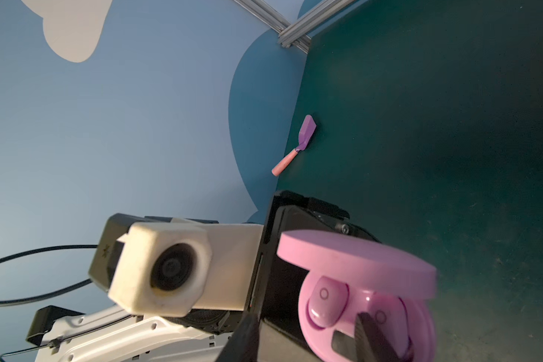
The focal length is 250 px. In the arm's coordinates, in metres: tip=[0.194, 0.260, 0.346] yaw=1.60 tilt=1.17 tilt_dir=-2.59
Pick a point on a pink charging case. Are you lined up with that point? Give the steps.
Pink charging case: pixel (319, 345)
Going straight down, the gripper lands at: (320, 323)
Offset right in the image ≈ -0.003 m
Offset up in the image ≈ -0.007 m
Image right, in the arm's axes = (cos(yaw), sin(yaw)) = (cos(1.60), sin(1.60)) = (-0.029, 1.000)
Image up, in the arm's axes = (-sin(yaw), cos(yaw)) = (-1.000, -0.029)
Move = offset right × image right + offset up × image up = -0.003 × (-0.029, 1.000) + (-0.007) × (-1.000, -0.029) = (0.007, -0.003) m
Goal = tip + move = (0.194, 0.260) + (0.007, -0.003) = (0.201, 0.257) m
Distance to move = √(0.007² + (-0.003)²) = 0.008 m
Lined up (within 0.02 m)? 0.008 < 0.02, so yes
